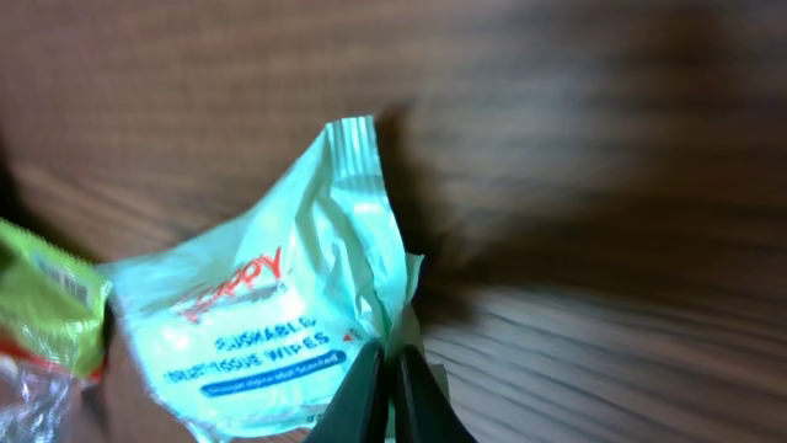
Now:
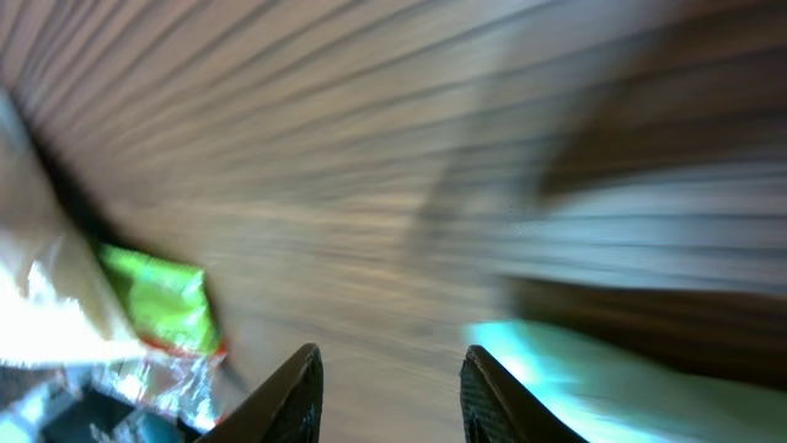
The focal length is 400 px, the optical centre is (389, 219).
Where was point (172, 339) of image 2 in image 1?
[37, 348]
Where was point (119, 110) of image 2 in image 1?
[93, 68]
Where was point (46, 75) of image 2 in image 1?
out of view
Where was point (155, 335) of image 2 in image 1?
[15, 338]
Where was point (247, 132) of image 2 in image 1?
[253, 146]
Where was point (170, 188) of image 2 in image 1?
[118, 174]
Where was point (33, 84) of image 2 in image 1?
out of view
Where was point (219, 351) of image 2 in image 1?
[92, 376]
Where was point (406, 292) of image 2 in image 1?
hidden
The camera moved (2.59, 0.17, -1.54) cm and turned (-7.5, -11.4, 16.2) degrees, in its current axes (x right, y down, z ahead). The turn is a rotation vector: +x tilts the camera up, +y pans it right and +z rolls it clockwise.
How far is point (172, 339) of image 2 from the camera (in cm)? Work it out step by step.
In image 1: (37, 348)
Lens distortion: small
Without the rotation = (37, 348) rotated by (7.5, 11.4, -16.2) degrees = (201, 348)
Shift in x = 201 - 172 = 29 px
Pixels from centre = 201 - 389 = -188 px
Depth = (focal length * move right - pixels from centre * move ahead) / shift = (400 * 2.59 - (-188) * (-1.54)) / 29 = (1036 - 289.52) / 29 = 746.48 / 29 = 25.7 cm
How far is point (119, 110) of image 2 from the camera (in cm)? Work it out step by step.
In image 1: (93, 68)
Lens distortion: small
Without the rotation = (93, 68) rotated by (7.5, 11.4, -16.2) degrees = (158, 102)
Shift in x = 158 - 119 = 39 px
Pixels from centre = 158 - 389 = -231 px
Depth = (focal length * move right - pixels from centre * move ahead) / shift = (400 * 2.59 - (-231) * (-1.54)) / 39 = (1036 - 355.74) / 39 = 680.26 / 39 = 17.4 cm
